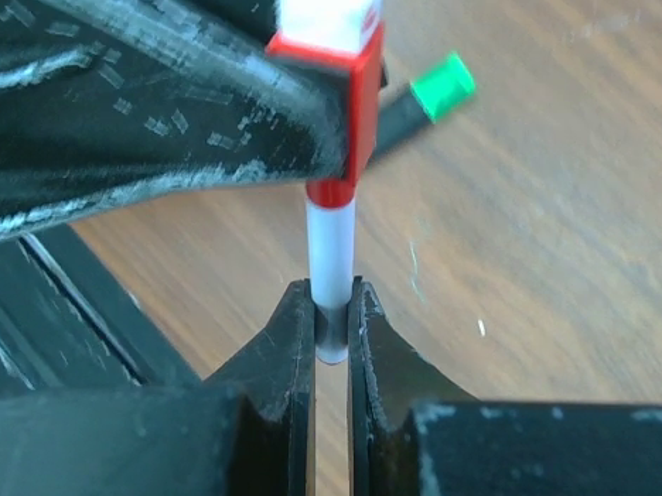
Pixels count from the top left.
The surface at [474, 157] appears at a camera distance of 34.2 cm.
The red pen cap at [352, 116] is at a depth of 7.4 cm.
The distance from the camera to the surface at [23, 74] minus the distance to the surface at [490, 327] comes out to -27.1 cm.
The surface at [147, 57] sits 7.0 cm from the camera.
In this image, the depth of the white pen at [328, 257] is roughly 12.1 cm.
